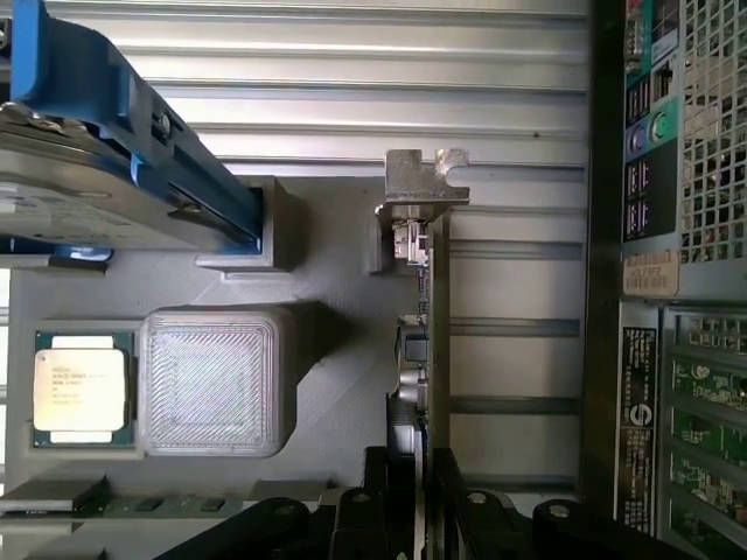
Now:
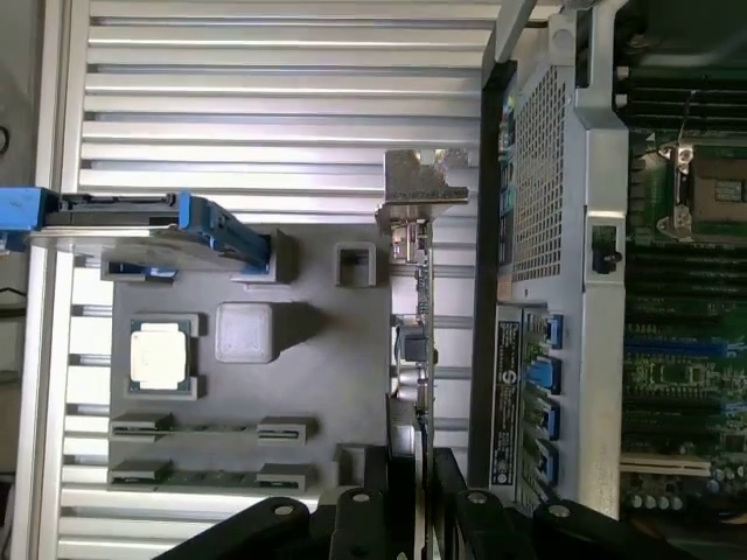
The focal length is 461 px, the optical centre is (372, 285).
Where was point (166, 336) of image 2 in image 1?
[93, 357]
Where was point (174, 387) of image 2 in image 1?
[107, 439]
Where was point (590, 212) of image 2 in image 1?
out of view
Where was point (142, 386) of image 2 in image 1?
[55, 438]
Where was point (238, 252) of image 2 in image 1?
[207, 210]
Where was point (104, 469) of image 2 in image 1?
out of view
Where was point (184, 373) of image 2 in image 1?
[124, 416]
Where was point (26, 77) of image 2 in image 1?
out of view
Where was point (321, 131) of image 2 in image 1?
[339, 36]
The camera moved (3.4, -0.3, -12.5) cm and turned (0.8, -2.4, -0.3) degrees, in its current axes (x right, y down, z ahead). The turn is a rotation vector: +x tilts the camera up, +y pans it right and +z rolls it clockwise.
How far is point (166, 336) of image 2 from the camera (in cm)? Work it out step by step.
Match in image 1: (93, 357)
Lens distortion: small
Without the rotation = (93, 357) rotated by (-0.8, 2.4, 0.3) degrees = (118, 360)
Shift in x = 118 − 166 = -48 px
Pixels from centre = 118 − 372 = -254 px
Depth = (focal length × move right − pixels from centre × move ahead) ÷ shift = (461 × 3.4 − (-254) × (-12.5)) ÷ (-48) = (1567.4 − 3175) ÷ (-48) = -1607.6 ÷ (-48) = 33.5 cm
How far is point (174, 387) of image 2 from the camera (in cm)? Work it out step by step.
Match in image 1: (107, 439)
Lens distortion: small
Without the rotation = (107, 439) rotated by (-0.8, 2.4, 0.3) degrees = (130, 441)
Shift in y = 441 − 387 = 54 px
Pixels from centre = 441 − 285 = 156 px
Depth = (focal length × move down − pixels from centre × move ahead) ÷ shift = (461 × (-0.3) − 156 × (-12.5)) ÷ 54 = (-138.3 − (-1950)) ÷ 54 = 1811.7 ÷ 54 = 33.6 cm
